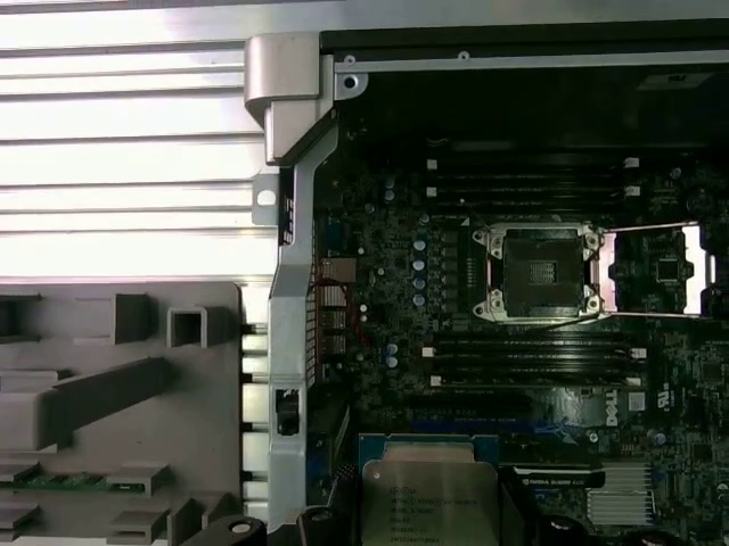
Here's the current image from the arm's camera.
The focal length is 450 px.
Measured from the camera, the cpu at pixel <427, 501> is one hundred thirty millimetres away.
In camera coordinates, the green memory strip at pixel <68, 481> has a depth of three hundred forty-eight millimetres.
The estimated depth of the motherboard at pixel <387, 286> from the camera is three hundred thirty-nine millimetres.
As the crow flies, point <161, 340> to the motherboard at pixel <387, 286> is one hundred ninety millimetres.
